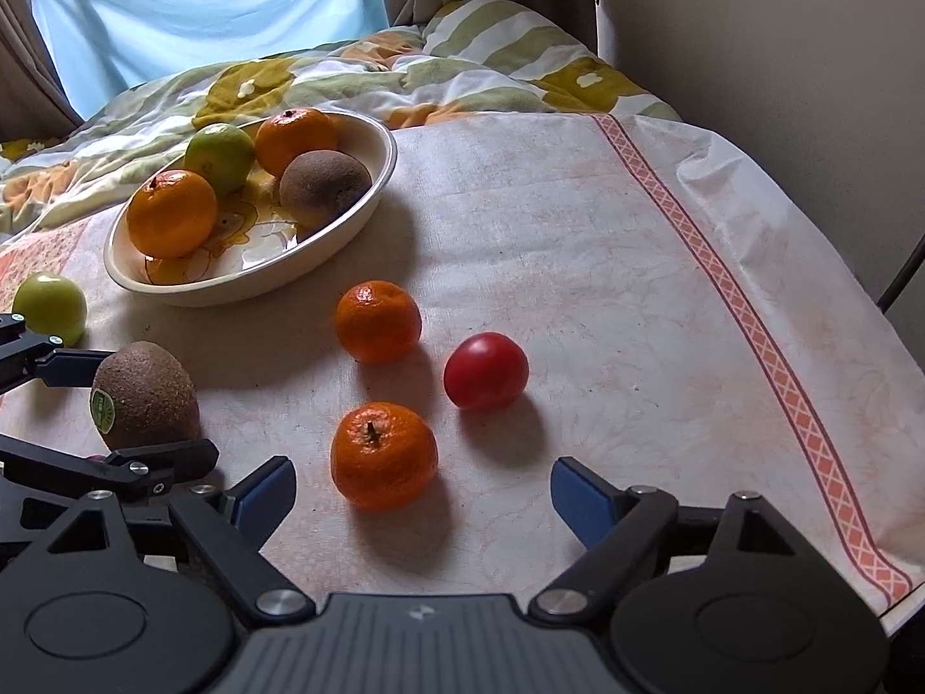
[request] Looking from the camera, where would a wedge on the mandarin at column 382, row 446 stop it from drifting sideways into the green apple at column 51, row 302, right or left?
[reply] left
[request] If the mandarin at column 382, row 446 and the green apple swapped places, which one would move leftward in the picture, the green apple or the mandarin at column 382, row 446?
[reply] the mandarin
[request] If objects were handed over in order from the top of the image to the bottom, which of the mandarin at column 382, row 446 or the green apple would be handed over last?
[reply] the mandarin
